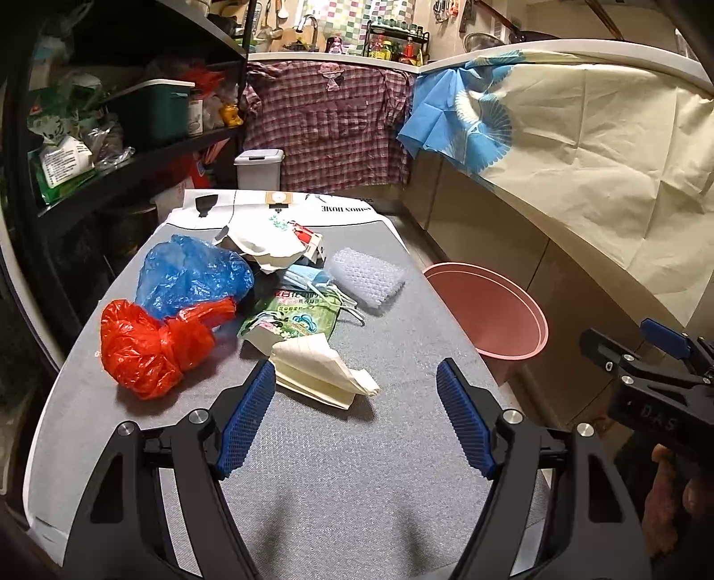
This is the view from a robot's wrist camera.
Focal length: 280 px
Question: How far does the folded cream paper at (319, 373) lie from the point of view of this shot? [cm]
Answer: 20.9

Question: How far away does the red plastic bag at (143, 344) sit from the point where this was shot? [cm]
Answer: 16.8

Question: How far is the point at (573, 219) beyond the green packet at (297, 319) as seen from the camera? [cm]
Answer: 7.3

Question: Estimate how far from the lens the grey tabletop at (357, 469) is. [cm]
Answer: 17.2

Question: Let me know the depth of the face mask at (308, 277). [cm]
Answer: 31.0

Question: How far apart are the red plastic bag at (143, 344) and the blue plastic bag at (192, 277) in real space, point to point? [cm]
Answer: 8.6

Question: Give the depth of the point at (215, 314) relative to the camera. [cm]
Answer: 22.3

